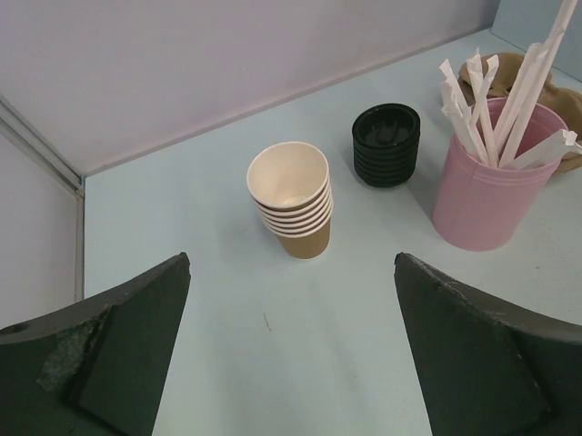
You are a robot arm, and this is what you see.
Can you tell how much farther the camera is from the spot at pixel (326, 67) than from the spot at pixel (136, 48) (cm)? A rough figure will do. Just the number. 13
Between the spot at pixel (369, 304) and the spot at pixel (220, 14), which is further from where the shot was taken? spot at pixel (220, 14)
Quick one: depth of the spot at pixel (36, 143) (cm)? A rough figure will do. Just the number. 59
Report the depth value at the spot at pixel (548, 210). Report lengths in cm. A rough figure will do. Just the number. 46
